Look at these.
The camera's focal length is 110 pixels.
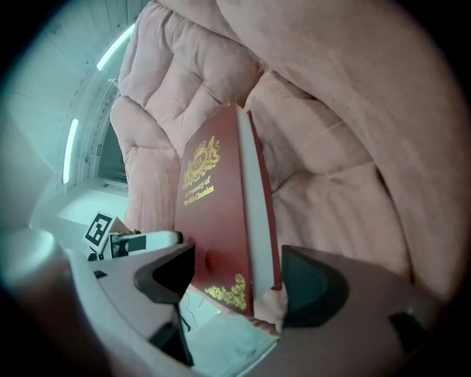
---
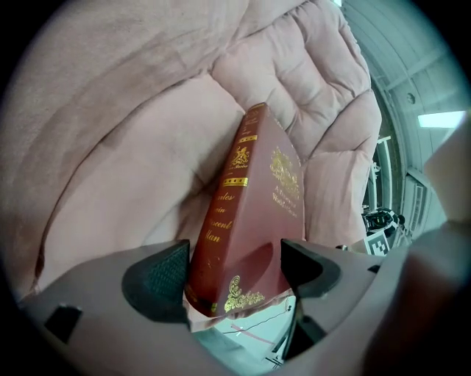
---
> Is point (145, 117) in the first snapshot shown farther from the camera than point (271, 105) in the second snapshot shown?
yes
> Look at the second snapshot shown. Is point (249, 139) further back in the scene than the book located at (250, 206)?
yes
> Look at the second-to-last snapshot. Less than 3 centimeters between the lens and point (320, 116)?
no
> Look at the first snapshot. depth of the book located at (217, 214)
10.3 centimeters
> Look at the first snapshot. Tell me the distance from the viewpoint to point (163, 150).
32.6 centimeters
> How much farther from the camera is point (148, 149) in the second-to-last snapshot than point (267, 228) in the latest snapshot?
21.3 centimeters
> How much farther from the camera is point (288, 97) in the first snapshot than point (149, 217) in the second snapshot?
2.7 centimeters
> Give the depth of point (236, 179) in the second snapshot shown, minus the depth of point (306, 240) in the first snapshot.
2.6 centimeters
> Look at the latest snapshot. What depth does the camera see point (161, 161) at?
7.6 centimeters
